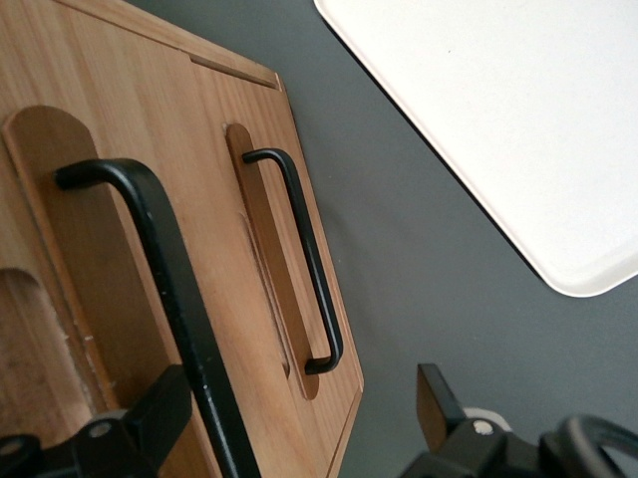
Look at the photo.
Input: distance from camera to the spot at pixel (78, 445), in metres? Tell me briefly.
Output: The depth of the spot at pixel (78, 445) is 0.092 metres.
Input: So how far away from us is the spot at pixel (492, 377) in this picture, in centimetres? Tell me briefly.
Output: Measured from the camera, the spot at pixel (492, 377) is 38.9 centimetres away.
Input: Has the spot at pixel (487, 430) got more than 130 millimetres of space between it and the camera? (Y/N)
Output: N.
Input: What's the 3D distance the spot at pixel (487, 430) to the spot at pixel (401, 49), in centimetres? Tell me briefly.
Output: The spot at pixel (487, 430) and the spot at pixel (401, 49) are 32.7 centimetres apart.
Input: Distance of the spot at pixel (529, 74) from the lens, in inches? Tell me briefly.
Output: The range from the camera to the spot at pixel (529, 74) is 12.4 inches.
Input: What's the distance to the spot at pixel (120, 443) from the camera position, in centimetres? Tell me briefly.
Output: Measured from the camera, the spot at pixel (120, 443) is 9.2 centimetres away.
